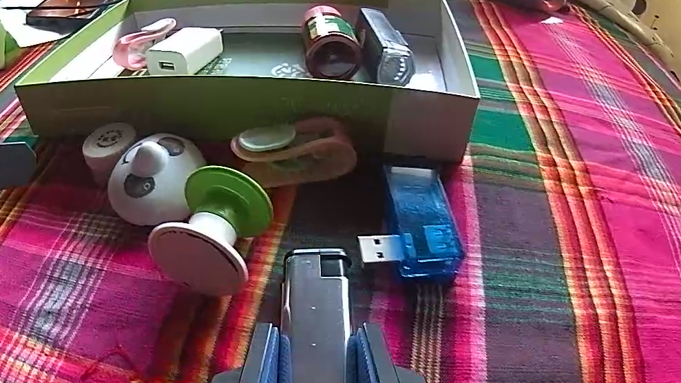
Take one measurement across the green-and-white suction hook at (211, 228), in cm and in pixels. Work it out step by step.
Actual size ~ 4.1 cm
Endpoints: (185, 285), (238, 172)
Size in pixels = sqrt((238 - 185)**2 + (285 - 172)**2) = 125 px
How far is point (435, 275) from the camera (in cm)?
13.8
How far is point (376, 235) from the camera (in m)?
0.158
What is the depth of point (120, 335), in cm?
13.0
